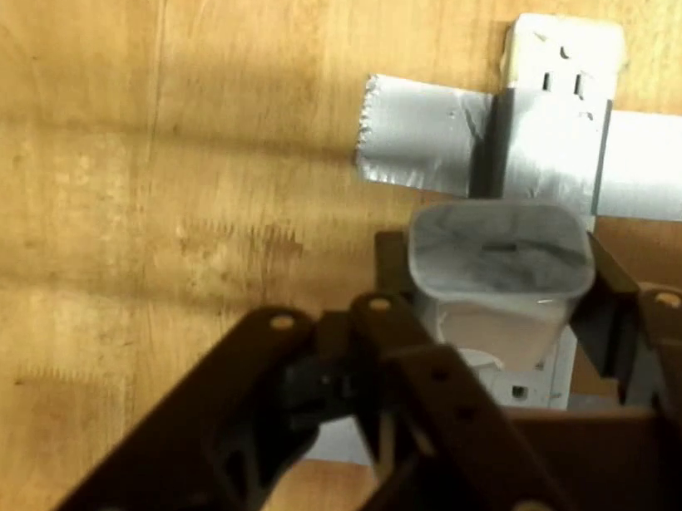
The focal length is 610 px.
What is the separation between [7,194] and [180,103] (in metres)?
0.10

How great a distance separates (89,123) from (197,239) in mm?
76

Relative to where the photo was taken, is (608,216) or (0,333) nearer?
(608,216)

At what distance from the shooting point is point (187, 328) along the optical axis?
0.31m

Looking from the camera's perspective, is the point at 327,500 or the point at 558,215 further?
the point at 327,500

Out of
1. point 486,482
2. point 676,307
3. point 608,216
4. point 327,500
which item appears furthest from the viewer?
point 327,500

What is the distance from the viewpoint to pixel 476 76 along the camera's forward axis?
0.28m

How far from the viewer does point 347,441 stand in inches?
11.98

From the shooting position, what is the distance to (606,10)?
10.66 inches

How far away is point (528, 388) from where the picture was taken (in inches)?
10.40

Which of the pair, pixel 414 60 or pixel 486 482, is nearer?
pixel 486 482

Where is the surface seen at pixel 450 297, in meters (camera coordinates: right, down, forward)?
(0.024, 0.009, 0.132)

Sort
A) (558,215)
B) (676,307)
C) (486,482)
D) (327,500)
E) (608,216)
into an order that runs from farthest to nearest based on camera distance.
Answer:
1. (327,500)
2. (608,216)
3. (558,215)
4. (676,307)
5. (486,482)

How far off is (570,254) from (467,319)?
0.03m

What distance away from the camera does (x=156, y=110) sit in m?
0.30

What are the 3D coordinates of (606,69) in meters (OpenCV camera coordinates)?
(0.111, -0.078, 0.246)

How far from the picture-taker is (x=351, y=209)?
293 millimetres

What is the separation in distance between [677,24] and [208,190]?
232 millimetres

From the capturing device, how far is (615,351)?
132 mm

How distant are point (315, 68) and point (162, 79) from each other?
0.07m

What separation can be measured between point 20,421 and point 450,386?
30.4 cm

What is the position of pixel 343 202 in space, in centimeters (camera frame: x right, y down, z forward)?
(0.1, -2.6, 29.3)

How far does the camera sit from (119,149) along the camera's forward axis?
30.3cm
